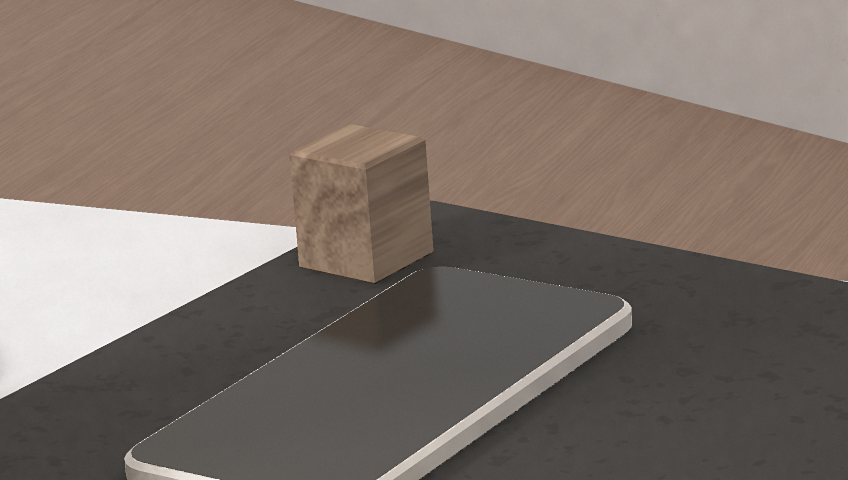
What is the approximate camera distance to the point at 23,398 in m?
0.961

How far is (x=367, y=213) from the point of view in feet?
3.332

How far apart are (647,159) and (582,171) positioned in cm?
8.2

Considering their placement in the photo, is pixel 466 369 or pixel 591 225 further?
pixel 591 225

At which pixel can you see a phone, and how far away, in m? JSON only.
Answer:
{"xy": [390, 383], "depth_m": 0.932}

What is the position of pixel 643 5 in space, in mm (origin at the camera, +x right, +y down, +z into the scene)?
(270, -289, 4109)

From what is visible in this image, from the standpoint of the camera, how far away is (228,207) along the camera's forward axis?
3859 mm

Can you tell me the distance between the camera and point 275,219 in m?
3.811

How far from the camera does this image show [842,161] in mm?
3862

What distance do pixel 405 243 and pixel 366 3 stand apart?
349.1 centimetres

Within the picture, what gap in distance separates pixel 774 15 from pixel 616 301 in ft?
9.862

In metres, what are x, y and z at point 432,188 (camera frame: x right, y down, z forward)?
(0.010, -0.060, 3.872)

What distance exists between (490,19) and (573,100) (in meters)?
0.245

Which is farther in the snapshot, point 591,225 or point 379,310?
point 591,225

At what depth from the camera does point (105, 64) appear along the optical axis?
4.406 meters

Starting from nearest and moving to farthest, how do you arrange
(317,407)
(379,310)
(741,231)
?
(317,407) < (379,310) < (741,231)

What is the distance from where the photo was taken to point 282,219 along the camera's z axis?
12.497ft

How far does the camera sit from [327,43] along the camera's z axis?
4.426 m
